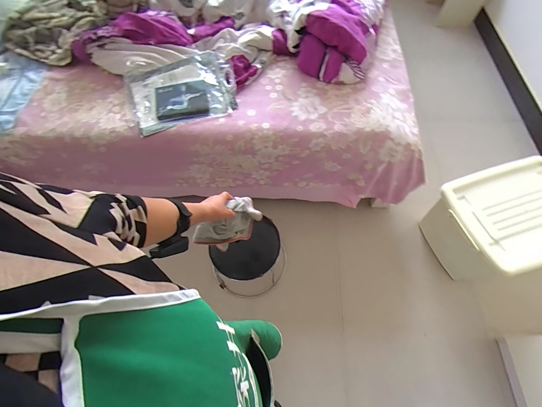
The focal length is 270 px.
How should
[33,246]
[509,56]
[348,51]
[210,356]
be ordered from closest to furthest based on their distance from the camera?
[33,246]
[210,356]
[348,51]
[509,56]

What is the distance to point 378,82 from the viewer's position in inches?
43.50

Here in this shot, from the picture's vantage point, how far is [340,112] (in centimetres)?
102.1

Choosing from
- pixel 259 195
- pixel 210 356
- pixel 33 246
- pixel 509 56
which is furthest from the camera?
pixel 509 56

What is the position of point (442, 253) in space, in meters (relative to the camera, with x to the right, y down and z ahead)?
(0.796, 0.233, 1.261)

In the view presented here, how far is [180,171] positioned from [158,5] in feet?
2.671

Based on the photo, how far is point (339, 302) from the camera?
123.1 centimetres

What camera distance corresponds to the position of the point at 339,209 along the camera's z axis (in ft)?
4.257

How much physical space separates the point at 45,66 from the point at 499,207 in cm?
202.8

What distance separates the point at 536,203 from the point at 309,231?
87.9 centimetres

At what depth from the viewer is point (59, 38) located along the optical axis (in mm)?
1315

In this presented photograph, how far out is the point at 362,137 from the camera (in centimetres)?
98.7

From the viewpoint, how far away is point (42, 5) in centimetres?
124.8

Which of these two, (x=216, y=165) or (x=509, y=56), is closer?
(x=216, y=165)

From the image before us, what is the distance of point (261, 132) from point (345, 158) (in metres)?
0.333

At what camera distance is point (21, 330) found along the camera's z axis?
14.3 centimetres

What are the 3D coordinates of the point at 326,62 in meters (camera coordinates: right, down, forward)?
(0.219, -0.554, 1.064)

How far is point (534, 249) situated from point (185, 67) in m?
1.488

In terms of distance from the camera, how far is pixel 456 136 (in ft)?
5.016

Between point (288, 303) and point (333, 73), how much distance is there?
1.004 m

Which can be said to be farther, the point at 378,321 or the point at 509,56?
the point at 509,56

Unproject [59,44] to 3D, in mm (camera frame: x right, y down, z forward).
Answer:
(-1036, -776, 1326)

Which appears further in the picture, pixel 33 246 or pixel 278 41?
pixel 278 41
